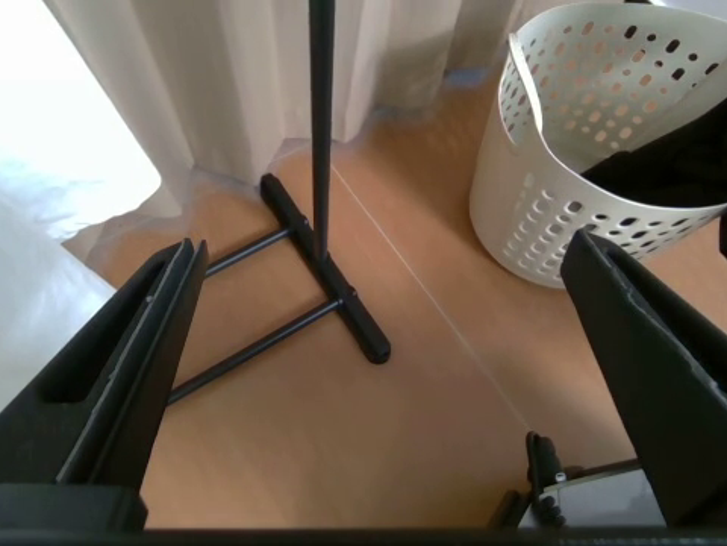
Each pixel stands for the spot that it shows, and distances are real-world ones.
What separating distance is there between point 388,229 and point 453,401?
13.22 inches

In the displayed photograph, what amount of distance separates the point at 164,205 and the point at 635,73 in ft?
2.74

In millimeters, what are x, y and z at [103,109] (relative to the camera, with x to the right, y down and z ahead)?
(-233, -147, 436)

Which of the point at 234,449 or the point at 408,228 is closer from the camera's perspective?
the point at 234,449

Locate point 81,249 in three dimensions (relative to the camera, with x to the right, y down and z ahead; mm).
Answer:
(-485, -41, 835)

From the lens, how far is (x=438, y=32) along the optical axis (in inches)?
34.84

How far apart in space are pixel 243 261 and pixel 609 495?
25.86 inches

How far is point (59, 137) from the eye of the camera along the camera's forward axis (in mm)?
420

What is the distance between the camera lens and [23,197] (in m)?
0.44

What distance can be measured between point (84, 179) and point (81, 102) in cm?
8.4

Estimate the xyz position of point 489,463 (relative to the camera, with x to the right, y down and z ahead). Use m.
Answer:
(0.198, 0.296, 0.776)

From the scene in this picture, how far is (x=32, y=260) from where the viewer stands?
33.5 centimetres

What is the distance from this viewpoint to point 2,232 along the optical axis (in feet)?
1.00

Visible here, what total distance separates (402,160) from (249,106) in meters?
0.37

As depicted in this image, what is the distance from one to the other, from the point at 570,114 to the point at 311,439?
758mm

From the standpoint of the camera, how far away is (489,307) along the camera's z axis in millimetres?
891

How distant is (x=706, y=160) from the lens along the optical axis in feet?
2.17

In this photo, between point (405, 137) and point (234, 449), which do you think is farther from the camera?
point (405, 137)

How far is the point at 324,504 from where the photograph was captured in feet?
2.41

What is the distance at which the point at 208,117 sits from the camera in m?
0.78

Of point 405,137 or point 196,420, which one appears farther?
point 405,137
